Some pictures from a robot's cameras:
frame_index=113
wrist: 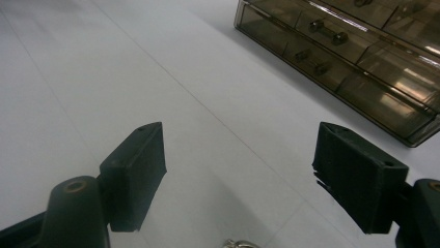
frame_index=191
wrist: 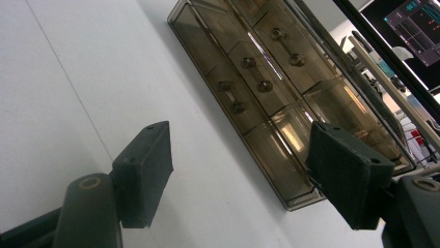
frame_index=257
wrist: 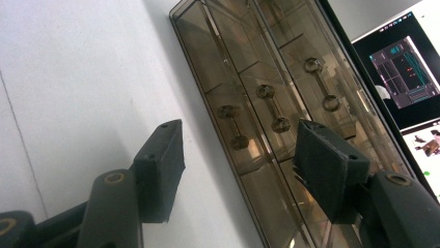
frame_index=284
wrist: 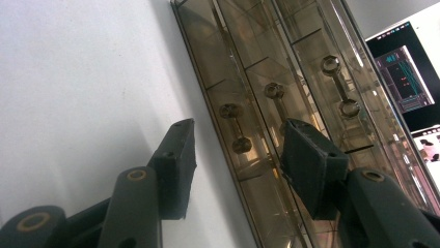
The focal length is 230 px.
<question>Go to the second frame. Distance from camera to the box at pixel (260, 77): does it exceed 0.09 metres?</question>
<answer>Yes.</answer>
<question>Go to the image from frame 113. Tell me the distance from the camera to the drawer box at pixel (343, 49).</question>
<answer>0.204 metres.</answer>
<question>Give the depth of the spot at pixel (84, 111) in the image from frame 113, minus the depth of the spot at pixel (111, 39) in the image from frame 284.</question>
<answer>0.054 metres.</answer>
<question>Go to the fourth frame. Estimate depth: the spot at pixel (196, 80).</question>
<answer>0.171 metres.</answer>
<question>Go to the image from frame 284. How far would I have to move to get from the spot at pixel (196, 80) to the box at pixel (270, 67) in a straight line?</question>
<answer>0.057 metres.</answer>
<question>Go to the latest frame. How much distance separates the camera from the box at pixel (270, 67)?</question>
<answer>0.143 metres.</answer>
